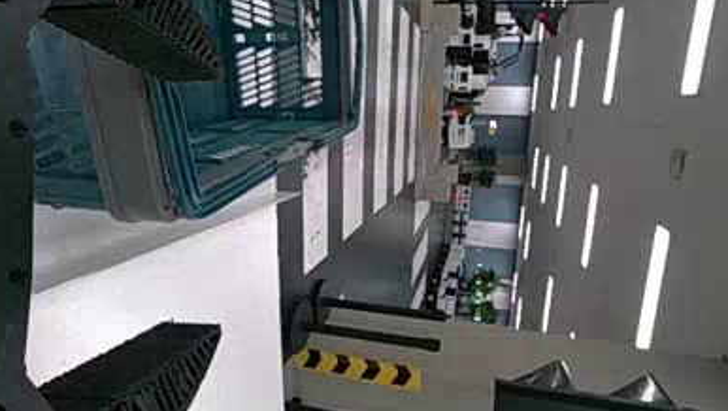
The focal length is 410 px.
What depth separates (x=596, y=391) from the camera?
7.439 ft

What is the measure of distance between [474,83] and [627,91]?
4608 millimetres

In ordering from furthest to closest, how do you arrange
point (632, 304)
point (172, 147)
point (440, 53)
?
point (440, 53) > point (632, 304) > point (172, 147)

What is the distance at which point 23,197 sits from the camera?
123mm

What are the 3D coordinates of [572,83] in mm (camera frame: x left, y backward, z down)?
(-4090, -7842, -2389)

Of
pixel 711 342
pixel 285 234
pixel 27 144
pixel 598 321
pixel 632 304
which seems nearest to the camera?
pixel 27 144

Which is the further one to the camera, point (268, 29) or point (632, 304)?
point (632, 304)

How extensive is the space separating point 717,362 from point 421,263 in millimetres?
5594

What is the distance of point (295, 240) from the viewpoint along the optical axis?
2469 millimetres

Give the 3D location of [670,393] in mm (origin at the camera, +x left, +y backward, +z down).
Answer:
(-1736, -2255, 1065)

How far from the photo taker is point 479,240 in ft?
40.979

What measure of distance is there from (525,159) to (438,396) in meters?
10.727

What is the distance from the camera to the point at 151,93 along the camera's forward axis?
0.194 meters

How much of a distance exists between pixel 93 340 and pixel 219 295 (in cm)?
17.1

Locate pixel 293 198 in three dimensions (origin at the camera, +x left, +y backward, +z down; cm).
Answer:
(40.6, -238.4, -3.8)

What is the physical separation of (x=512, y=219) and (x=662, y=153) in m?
8.536

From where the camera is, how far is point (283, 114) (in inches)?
18.99

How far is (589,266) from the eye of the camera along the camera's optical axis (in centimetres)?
575.4

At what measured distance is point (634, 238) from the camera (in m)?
4.234

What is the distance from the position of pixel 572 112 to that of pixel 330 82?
843.3 cm

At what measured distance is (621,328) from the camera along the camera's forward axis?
4.346 m

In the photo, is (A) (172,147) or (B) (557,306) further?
(B) (557,306)

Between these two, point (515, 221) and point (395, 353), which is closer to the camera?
point (395, 353)
